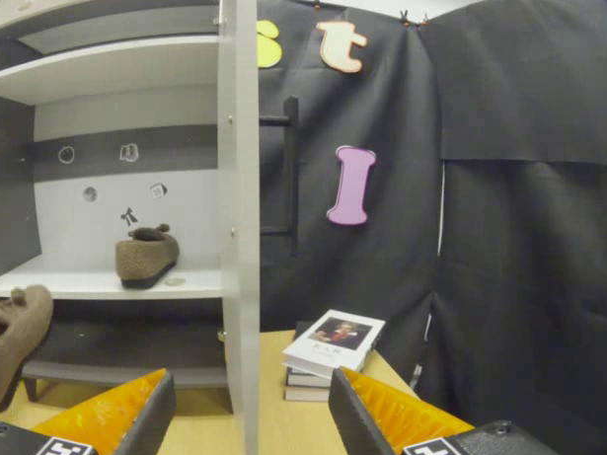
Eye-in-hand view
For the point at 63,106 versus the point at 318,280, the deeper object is the point at 318,280.
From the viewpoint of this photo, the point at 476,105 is 930 mm away.
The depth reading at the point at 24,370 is 353 mm.
